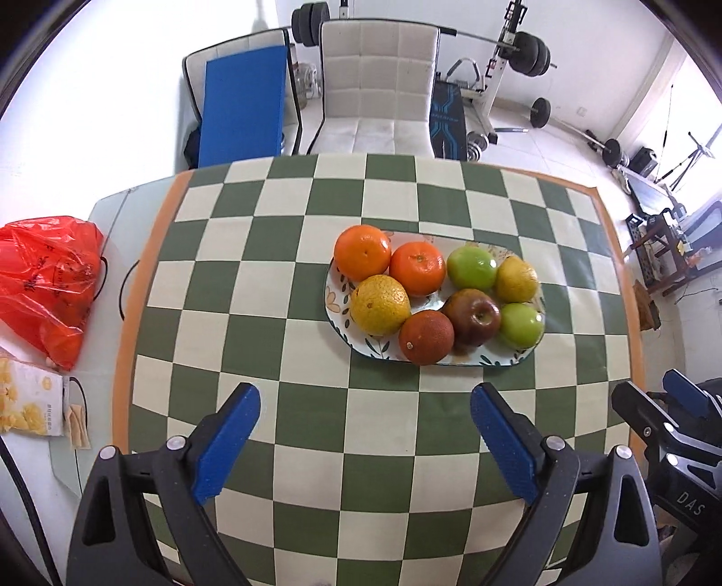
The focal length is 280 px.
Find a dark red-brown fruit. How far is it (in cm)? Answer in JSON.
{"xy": [425, 337], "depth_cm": 24.2}
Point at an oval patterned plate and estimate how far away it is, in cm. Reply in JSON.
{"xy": [336, 311], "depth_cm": 29.7}
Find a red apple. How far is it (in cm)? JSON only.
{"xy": [473, 317], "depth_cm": 25.4}
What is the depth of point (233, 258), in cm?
34.1
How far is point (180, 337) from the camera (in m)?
0.306
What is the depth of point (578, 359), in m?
0.299
